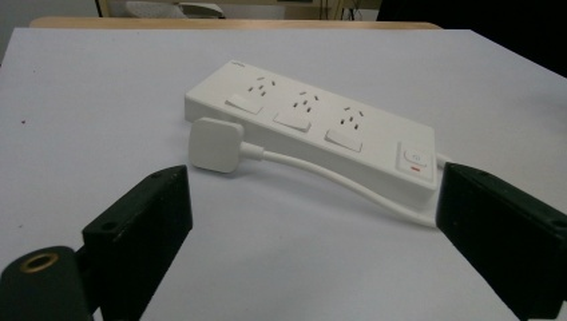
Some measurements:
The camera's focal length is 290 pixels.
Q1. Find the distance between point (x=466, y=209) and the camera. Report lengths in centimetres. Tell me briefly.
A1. It's roughly 8.5 centimetres from the lens.

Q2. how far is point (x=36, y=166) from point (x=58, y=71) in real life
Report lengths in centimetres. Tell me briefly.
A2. Estimated: 13.3 centimetres.

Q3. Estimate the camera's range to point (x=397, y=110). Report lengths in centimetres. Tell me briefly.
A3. Its depth is about 33.3 centimetres.

